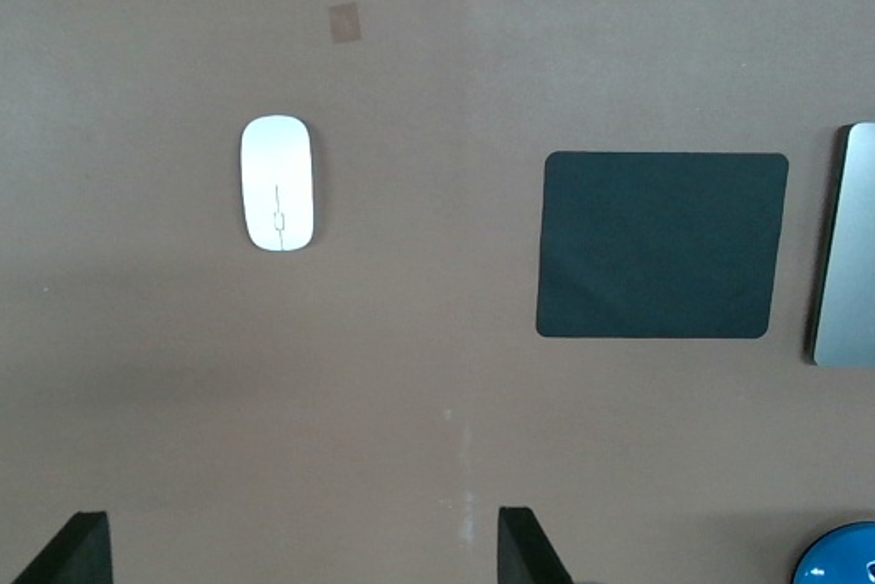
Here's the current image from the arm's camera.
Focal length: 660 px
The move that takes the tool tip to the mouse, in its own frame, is 0.049 m left, 0.119 m up and 0.393 m forward.
